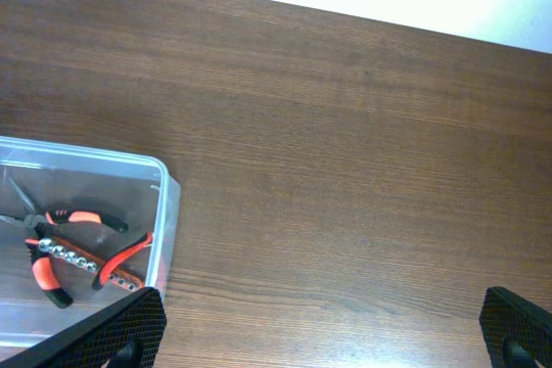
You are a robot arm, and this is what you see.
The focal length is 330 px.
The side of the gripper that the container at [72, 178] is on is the left.
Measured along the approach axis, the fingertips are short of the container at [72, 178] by 0.301 m.
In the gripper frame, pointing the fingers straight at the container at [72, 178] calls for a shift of 0.308 m to the left and 0.094 m down.
